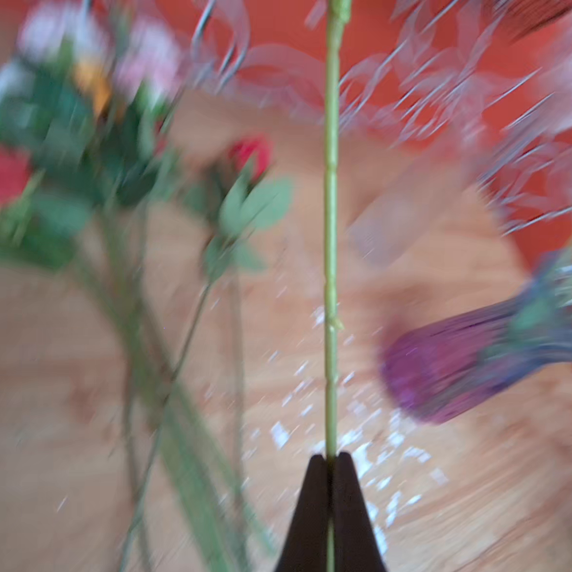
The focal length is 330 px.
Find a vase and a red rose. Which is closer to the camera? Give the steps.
Vase: pixel (458, 360), depth ≈ 33.3 cm
Red rose: pixel (252, 150), depth ≈ 41.3 cm
Depths: 33.3 < 41.3
Answer: vase
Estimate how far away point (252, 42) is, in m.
0.497
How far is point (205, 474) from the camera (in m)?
0.276
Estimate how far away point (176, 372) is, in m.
0.299
